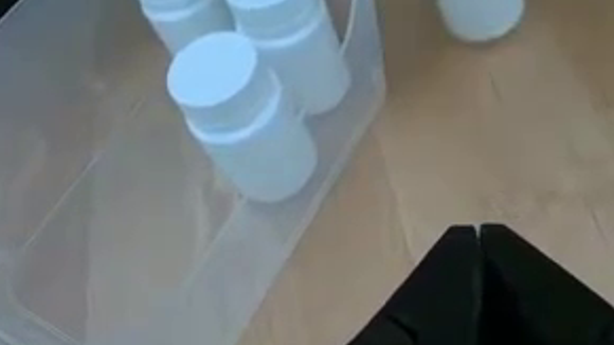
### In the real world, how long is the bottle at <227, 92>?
Somewhere around 7.5 centimetres.

